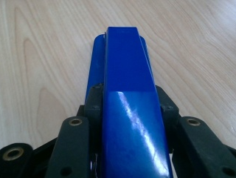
Q: depth of the glossy blue plastic stapler near (129, 111)
a: 4.7cm
b: 7.2cm
A: b
Q: I want to know how far the point at (205, 95) is from the camera.
a: 8.2cm
b: 14.7cm
A: b
Q: Estimate, in the real 3D scene, the distance from the point at (212, 153) to the glossy blue plastic stapler near (129, 111).
a: 5.3cm
b: 3.4cm
c: 2.2cm
d: 8.4cm
A: b
